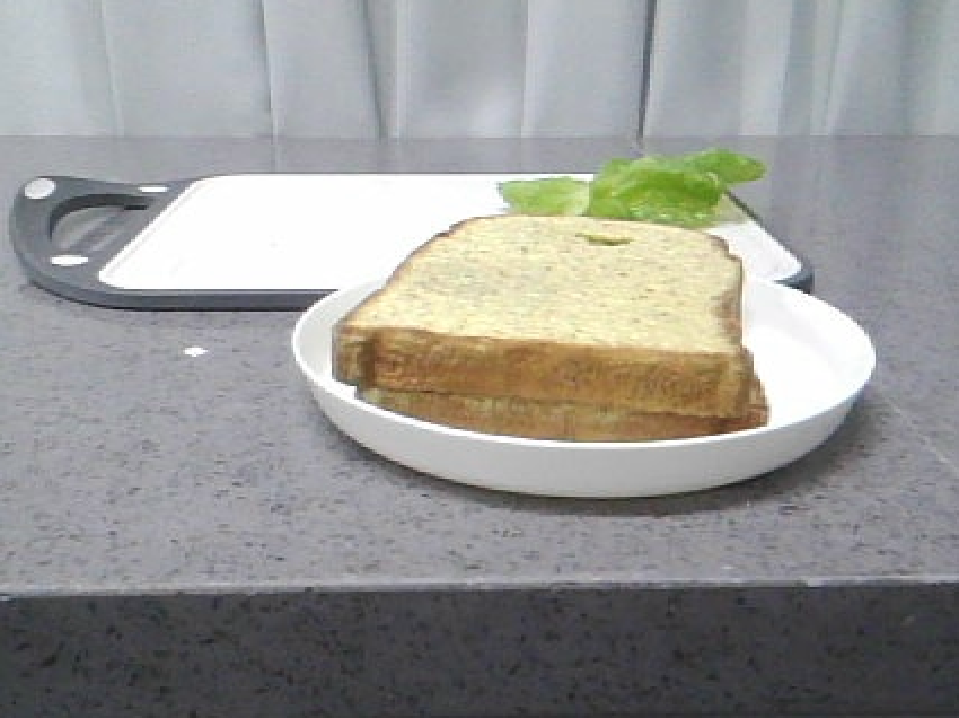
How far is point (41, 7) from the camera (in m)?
0.82
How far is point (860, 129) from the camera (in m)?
0.85
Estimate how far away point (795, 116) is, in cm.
86.1
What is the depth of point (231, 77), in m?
0.82
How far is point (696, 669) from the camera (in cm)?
27.1
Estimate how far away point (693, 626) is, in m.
0.27
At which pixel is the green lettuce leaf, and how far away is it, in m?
(680, 184), 0.542 m
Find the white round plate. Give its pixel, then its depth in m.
(804, 351), 0.383 m
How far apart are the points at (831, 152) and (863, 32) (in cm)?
8.7
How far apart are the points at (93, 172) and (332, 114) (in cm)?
19.1
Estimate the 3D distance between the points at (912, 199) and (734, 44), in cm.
20.3
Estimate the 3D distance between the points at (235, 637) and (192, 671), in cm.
1.4
